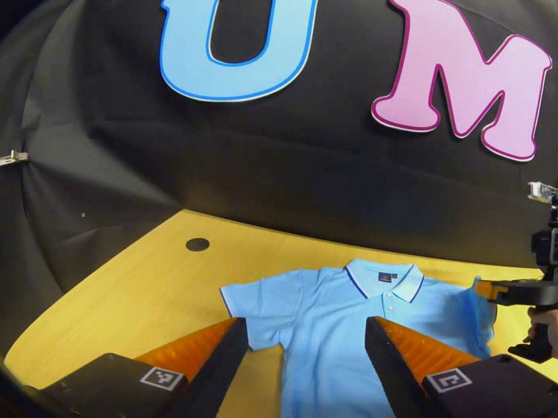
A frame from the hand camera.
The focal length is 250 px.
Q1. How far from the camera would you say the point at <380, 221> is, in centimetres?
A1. 48.4 cm

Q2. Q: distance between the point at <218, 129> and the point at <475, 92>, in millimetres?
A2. 456 mm

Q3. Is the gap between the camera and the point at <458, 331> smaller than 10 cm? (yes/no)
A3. no

